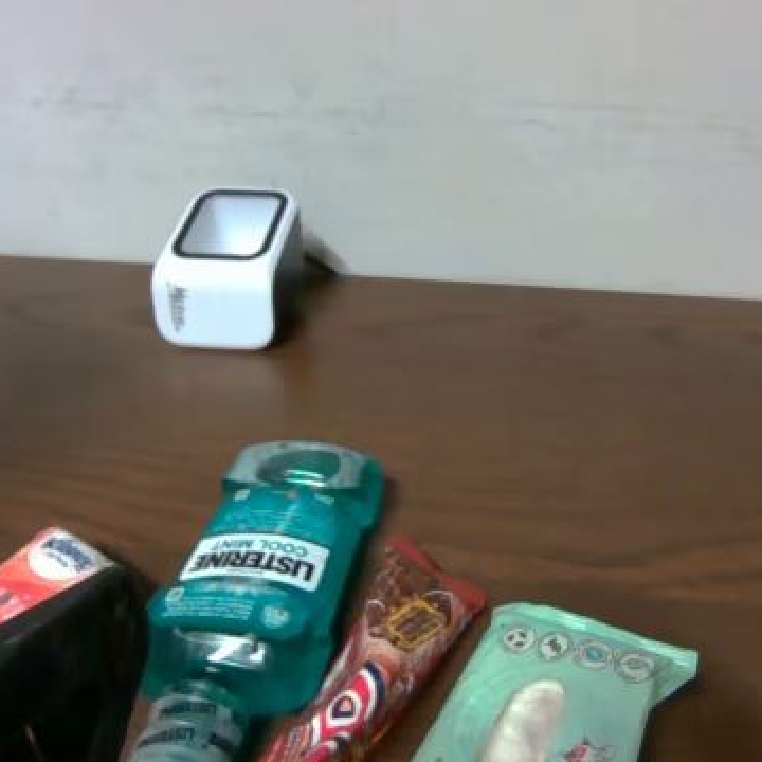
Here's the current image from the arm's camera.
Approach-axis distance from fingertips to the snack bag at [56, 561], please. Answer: 15.0 centimeters
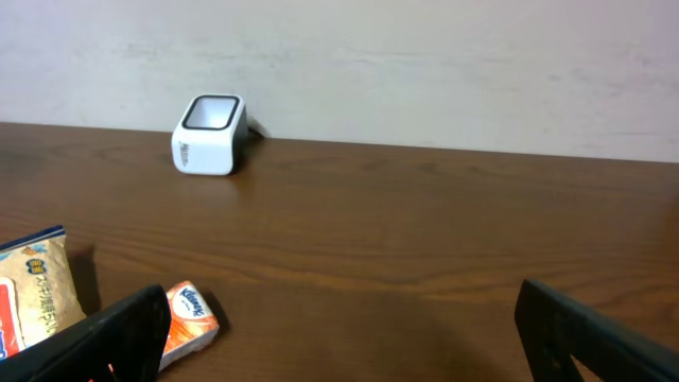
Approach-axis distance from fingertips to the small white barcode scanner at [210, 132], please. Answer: 39.3 centimeters
